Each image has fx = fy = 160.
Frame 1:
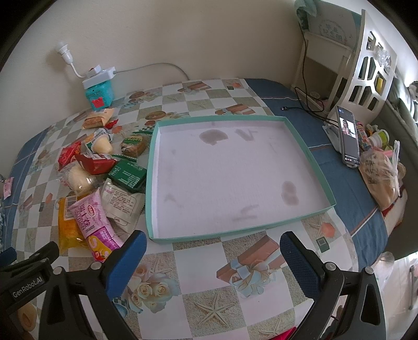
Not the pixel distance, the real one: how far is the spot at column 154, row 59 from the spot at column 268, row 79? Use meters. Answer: 0.447 m
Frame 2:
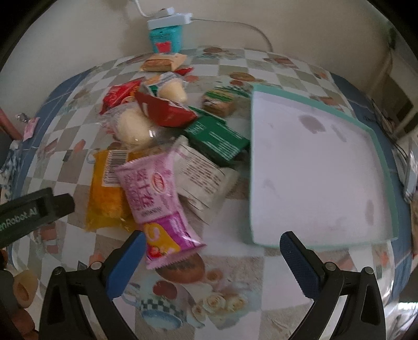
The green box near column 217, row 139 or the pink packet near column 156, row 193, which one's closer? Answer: the pink packet
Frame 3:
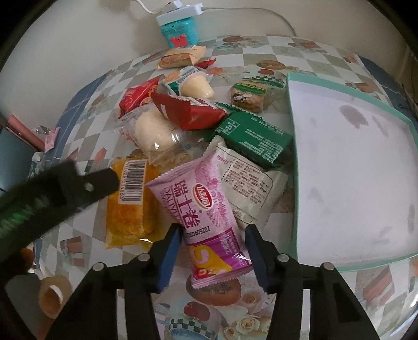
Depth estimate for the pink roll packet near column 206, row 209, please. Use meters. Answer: 0.107 m
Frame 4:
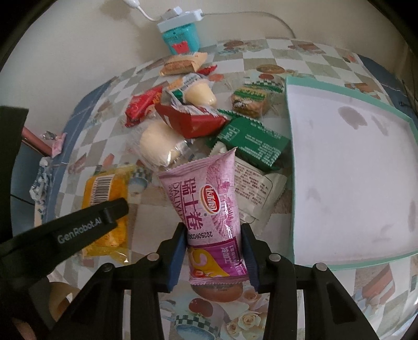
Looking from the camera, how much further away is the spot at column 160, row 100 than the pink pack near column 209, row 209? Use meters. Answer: 0.134 m
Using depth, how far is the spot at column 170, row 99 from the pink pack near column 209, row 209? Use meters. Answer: 0.203 m
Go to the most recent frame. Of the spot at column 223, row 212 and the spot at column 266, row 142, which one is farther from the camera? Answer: the spot at column 266, row 142
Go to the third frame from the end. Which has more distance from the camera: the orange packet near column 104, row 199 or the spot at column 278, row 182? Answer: the spot at column 278, row 182
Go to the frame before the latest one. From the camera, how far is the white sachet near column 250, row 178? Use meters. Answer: 0.138 m
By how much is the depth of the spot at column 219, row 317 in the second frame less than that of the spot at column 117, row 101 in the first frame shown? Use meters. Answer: 0.294 m
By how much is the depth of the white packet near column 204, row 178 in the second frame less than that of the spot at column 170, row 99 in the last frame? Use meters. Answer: 0.058 m
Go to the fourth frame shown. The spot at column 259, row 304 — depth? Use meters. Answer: 0.118 m
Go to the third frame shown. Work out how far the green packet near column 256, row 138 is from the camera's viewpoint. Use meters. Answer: 0.142 m
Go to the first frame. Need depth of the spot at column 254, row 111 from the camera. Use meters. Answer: 0.377 m
